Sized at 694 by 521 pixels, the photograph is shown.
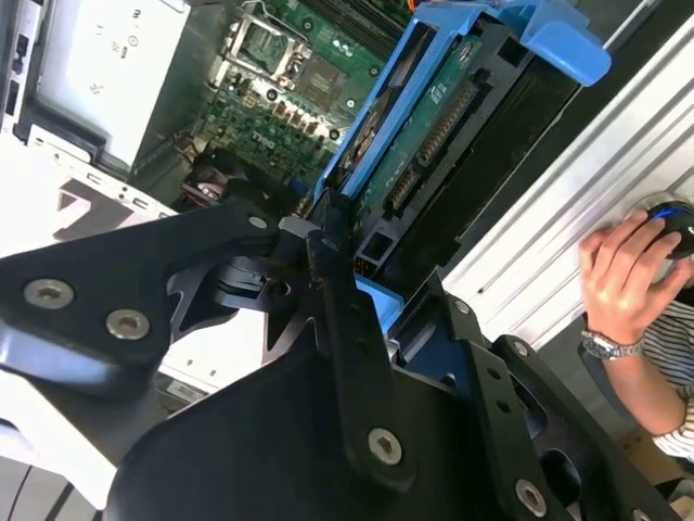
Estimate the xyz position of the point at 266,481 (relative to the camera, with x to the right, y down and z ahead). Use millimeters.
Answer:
(-11, 32, 61)

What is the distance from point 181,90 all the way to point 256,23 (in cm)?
9.9

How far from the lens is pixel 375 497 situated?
0.203 ft

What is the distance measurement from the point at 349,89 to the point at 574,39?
1.170 feet

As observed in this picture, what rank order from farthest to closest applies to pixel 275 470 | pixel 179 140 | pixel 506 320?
pixel 506 320 → pixel 179 140 → pixel 275 470

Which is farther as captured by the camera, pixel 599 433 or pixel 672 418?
pixel 672 418

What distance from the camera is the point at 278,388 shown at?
76mm

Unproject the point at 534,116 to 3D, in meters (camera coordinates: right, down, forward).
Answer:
(0.049, -0.037, 0.111)

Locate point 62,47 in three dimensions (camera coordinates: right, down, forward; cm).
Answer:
(-19.3, -14.3, 29.0)

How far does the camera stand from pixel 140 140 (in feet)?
1.060

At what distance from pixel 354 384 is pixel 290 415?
0.012m

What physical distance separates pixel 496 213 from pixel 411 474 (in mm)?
282

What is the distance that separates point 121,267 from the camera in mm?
79

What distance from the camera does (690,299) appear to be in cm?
74.3

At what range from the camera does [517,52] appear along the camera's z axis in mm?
105

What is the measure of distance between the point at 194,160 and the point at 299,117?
11.8 centimetres

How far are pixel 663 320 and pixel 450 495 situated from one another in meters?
0.889

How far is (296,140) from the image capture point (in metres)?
0.461

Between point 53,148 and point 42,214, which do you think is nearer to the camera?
point 53,148

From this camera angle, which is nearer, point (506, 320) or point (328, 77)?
point (328, 77)

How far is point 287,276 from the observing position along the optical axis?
0.117 metres

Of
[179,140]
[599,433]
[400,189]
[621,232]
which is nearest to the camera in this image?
[599,433]

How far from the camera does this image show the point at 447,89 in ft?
0.389
